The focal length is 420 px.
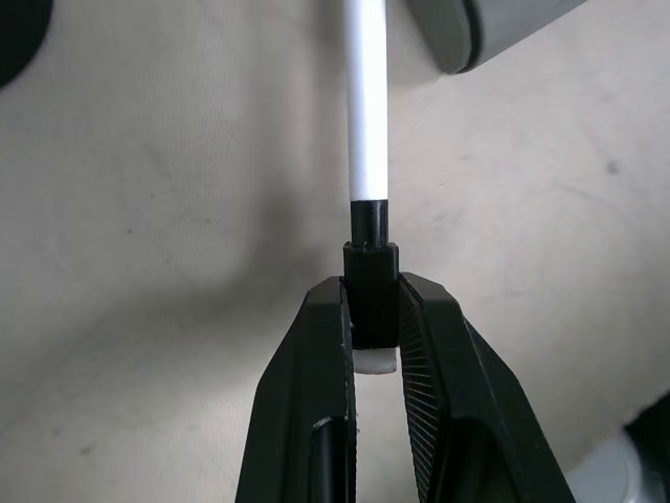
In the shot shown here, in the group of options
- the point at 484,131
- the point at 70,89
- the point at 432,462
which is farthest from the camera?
the point at 484,131

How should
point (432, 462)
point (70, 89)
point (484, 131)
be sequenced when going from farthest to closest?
point (484, 131) → point (70, 89) → point (432, 462)

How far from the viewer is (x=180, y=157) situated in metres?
0.102

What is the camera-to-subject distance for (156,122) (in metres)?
0.100

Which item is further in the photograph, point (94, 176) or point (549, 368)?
point (549, 368)

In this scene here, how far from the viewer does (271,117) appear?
0.343ft

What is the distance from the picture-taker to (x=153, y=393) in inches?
4.30

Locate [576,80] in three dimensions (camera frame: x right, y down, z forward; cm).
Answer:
(7.3, -5.4, 12.4)

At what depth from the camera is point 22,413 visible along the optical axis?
103 mm

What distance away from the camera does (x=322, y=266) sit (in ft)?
0.370

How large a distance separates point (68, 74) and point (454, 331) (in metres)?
0.102

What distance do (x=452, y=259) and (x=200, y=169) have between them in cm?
7.5

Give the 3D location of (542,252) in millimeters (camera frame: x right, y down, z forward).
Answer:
(66, -1, 130)

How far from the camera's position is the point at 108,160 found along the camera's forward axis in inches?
3.89

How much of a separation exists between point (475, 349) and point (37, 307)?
103 mm

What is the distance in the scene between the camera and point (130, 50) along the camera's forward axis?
0.096 m

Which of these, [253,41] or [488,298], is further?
[488,298]

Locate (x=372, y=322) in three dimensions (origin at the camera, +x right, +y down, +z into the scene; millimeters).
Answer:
(8, 15, 95)

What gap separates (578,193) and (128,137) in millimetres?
132

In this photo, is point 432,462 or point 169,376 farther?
point 169,376

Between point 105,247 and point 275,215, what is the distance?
0.043 meters

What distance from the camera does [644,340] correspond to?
0.462 ft
